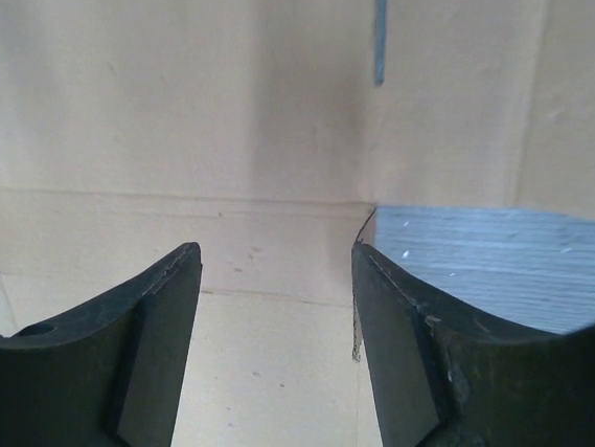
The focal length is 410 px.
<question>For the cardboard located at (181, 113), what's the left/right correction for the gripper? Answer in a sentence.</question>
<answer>I need to move sideways to line up with the cardboard located at (181, 113), and the move is 5.0 centimetres to the left.</answer>
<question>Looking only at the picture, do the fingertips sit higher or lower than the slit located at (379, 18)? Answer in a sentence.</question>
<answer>The fingertips are lower in the picture.</answer>
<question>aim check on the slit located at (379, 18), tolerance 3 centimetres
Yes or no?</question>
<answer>no</answer>
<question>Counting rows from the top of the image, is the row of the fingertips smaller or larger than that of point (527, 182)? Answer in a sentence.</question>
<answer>The row number is larger for the fingertips.</answer>
